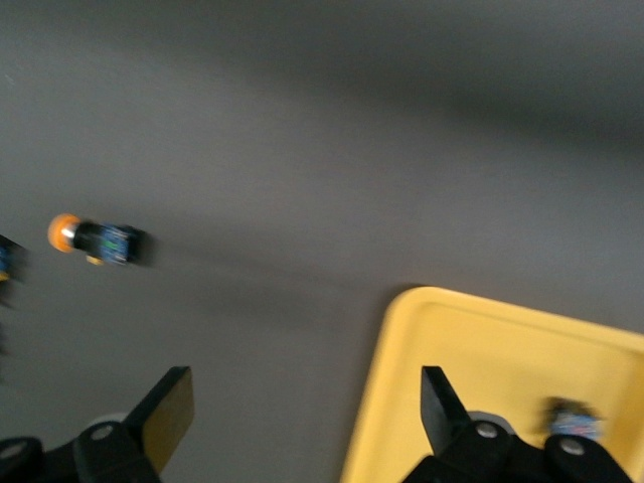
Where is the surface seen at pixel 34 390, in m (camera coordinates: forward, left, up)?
(0.463, 0.349, -0.178)

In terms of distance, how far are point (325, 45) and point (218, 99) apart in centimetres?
11.6

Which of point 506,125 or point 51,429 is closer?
point 506,125

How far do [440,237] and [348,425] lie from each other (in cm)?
22.3

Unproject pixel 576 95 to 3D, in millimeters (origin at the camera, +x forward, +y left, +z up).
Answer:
(345, -225, 132)

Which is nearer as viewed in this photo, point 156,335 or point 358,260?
point 358,260

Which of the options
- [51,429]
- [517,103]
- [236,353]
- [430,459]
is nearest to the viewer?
[430,459]

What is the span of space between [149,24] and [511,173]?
0.38 meters

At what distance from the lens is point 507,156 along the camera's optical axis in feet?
1.18

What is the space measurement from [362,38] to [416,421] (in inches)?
15.12

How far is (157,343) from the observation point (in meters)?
0.43

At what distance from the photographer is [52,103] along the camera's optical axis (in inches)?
16.08

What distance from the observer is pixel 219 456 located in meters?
0.45

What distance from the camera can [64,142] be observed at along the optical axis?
0.41 meters

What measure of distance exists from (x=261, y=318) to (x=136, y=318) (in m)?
0.14

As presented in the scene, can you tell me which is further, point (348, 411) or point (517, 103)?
point (348, 411)

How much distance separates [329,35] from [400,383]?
35.0 cm

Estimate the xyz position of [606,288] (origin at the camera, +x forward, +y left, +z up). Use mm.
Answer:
(365, -266, -43)

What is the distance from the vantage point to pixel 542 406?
1.269ft

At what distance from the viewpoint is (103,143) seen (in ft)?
1.34

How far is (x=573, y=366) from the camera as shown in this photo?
14.86 inches

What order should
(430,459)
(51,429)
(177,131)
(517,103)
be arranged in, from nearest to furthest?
(430,459) → (517,103) → (177,131) → (51,429)

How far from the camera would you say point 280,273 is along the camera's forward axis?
0.40 m
